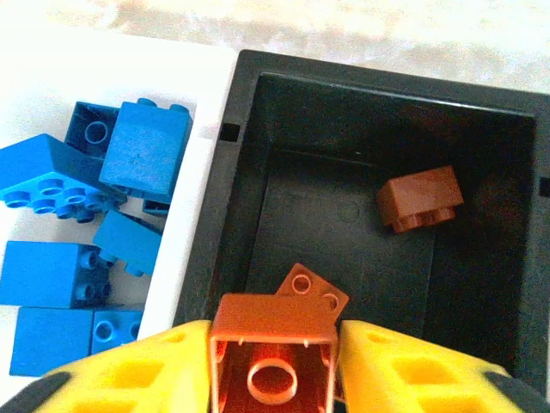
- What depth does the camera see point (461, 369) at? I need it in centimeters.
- 6.5 cm or so.
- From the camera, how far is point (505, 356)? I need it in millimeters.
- 110 mm from the camera.
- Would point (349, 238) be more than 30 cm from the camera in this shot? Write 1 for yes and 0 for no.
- 0
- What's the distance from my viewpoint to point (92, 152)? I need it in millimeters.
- Around 197 mm.
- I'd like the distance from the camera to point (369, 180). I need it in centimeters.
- Roughly 19.4 cm from the viewpoint.
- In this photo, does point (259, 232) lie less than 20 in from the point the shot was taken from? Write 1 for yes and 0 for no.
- 1
